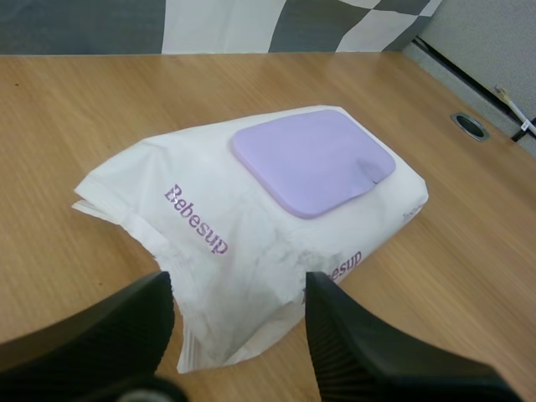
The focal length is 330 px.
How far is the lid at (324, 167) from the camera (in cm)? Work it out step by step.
True size ≈ 6.5 cm
Endpoints: (278, 118), (352, 198)
Size in pixels = √((352 − 278)² + (198 − 118)²) = 109 px
Depth = focal length × true size ÷ size in pixels = 330 × 6.5 ÷ 109 = 19.7 cm
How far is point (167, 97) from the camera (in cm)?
28.3
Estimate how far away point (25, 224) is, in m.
0.17
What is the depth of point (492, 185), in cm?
42.8
